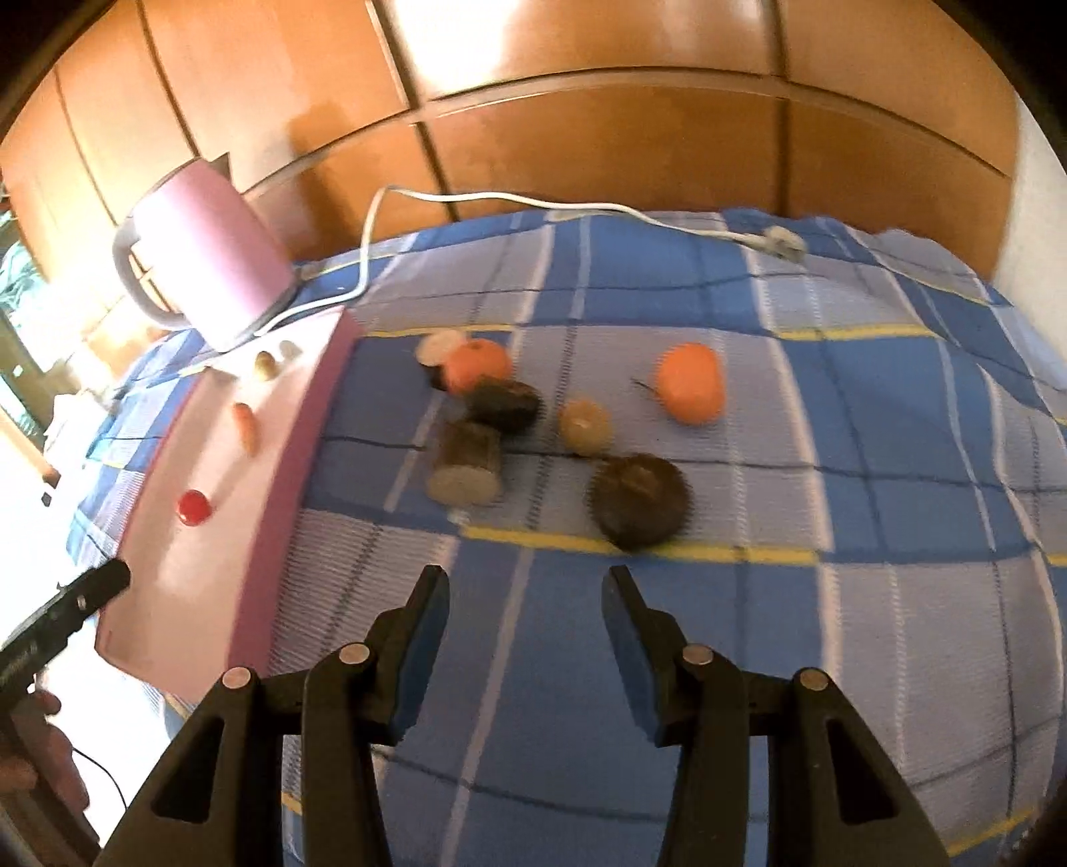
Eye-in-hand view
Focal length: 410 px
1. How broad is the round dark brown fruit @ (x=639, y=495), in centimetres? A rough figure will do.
4
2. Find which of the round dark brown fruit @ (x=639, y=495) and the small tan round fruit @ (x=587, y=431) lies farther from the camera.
small tan round fruit
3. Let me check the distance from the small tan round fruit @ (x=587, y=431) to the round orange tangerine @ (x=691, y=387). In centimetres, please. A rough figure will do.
5
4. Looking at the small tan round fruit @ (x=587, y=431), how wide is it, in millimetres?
24
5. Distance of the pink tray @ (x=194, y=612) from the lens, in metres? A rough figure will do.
0.18
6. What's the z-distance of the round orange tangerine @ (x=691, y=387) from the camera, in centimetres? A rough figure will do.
18
